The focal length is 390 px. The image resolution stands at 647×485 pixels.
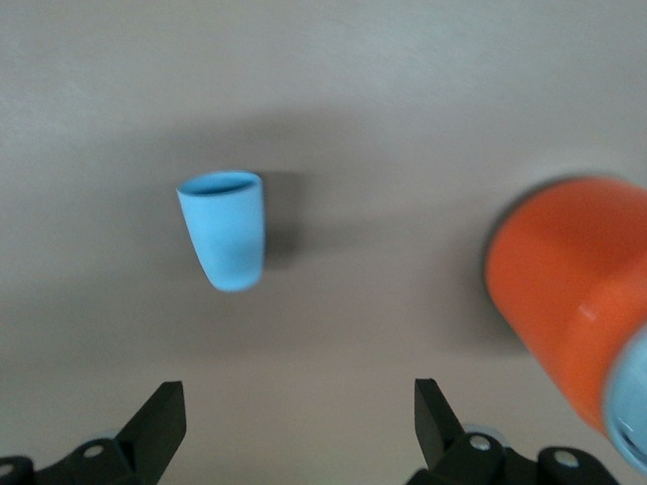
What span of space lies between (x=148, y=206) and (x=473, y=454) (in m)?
0.408

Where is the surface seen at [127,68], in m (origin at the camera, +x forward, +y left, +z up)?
(0.371, 0.190, 0.168)

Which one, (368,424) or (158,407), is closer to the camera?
(158,407)

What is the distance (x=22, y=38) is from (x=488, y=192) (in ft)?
1.556

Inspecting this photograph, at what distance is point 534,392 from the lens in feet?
1.614

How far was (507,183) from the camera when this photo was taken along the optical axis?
395mm

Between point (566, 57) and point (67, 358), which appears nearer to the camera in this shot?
point (566, 57)

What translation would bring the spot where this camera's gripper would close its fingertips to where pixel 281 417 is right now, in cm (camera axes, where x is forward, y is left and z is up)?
(36.3, 4.9, -17.5)

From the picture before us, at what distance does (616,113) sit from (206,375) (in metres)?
0.538

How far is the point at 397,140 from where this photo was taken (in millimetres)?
385

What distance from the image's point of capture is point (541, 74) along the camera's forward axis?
1.169ft

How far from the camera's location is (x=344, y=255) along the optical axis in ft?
1.422

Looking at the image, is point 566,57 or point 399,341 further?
point 399,341

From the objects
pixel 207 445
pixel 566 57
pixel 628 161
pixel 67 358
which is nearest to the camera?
pixel 566 57

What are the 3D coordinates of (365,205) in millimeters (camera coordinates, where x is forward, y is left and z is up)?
(411, -41, 40)

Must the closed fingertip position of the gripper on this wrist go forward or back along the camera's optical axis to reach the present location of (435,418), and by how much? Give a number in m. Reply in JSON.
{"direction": "back", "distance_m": 0.045}

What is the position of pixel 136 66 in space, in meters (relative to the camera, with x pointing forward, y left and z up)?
(0.370, 0.180, 0.170)

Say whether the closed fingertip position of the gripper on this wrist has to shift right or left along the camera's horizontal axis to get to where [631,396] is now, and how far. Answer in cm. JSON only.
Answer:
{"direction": "right", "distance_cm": 20.2}

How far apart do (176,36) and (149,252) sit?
22.7 cm

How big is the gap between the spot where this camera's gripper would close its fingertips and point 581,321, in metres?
0.215

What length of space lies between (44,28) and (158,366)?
15.29 inches

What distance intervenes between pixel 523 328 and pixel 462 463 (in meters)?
0.294

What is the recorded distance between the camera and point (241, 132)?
0.389m

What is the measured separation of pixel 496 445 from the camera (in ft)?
0.337

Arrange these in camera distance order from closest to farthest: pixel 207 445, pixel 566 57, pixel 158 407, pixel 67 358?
pixel 158 407
pixel 566 57
pixel 67 358
pixel 207 445

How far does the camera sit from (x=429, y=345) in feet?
1.551

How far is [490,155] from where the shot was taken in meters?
0.386
